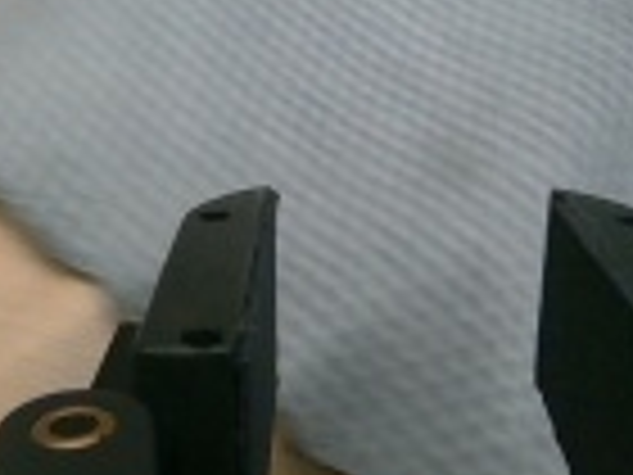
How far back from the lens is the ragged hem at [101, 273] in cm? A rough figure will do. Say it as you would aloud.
Thirteen centimetres.
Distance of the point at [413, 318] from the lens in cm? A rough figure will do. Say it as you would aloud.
Thirteen centimetres.
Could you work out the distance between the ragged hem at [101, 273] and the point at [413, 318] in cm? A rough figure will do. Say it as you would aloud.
Four centimetres.
